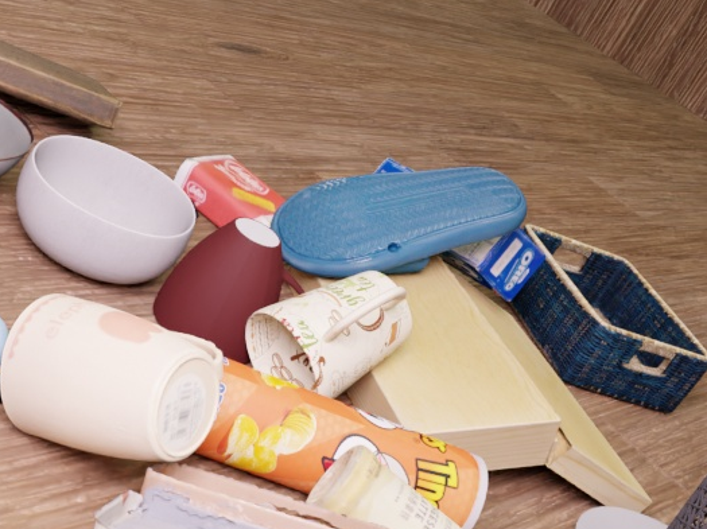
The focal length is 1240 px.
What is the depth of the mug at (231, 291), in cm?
90.3
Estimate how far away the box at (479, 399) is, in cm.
99.4
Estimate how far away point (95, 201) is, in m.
0.88
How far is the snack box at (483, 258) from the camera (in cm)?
116.1
